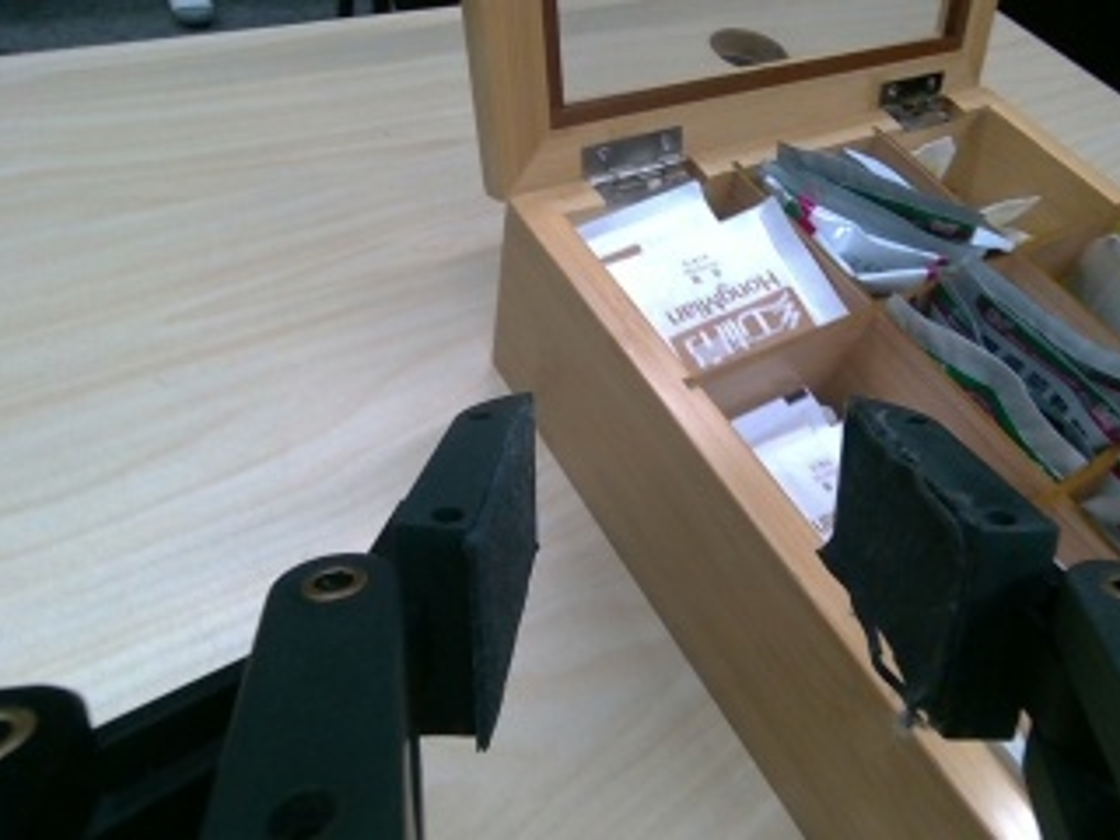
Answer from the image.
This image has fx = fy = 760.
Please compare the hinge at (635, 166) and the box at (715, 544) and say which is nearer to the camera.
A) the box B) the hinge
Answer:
A
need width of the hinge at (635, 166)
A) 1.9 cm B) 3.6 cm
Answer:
A
